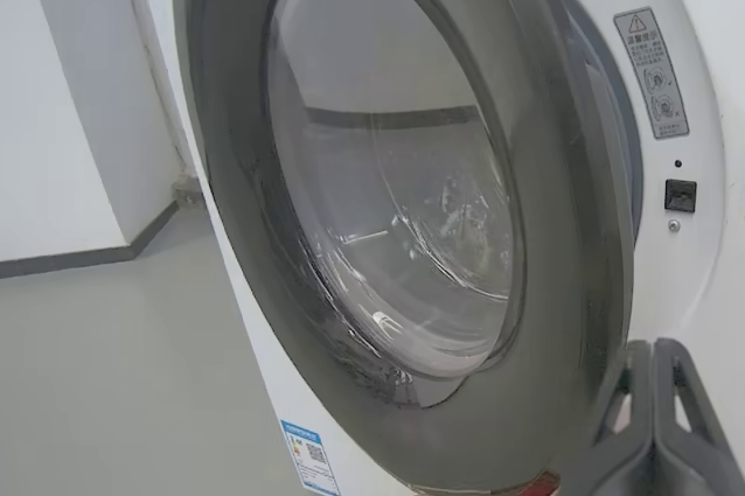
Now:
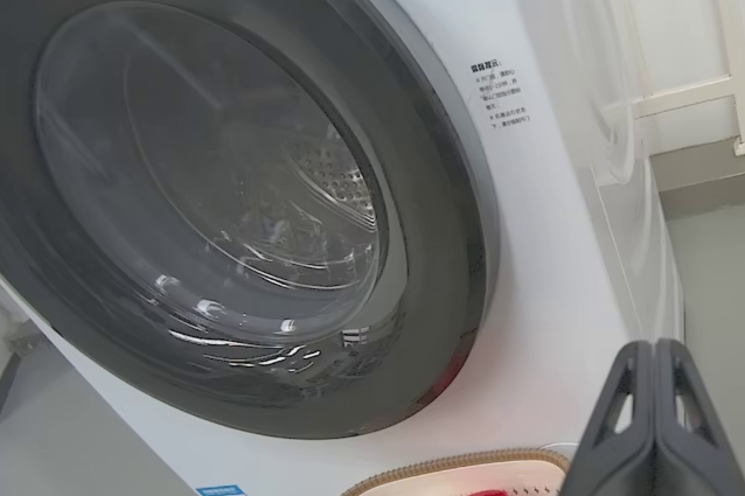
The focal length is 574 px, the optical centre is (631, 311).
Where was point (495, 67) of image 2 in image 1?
out of view
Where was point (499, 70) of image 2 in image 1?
out of view
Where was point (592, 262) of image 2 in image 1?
out of view
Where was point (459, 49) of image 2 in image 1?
out of view
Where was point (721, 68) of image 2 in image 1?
out of view
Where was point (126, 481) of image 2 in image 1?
[218, 367]
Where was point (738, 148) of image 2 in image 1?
out of view
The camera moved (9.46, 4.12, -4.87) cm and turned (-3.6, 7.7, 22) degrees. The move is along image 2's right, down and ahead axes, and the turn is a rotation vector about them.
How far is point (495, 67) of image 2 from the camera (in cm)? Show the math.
Match in image 1: out of view, so can't triangulate
Estimated depth ~ 40.4 cm
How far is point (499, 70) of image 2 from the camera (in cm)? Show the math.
Match in image 1: out of view, so can't triangulate
Estimated depth ~ 40.5 cm
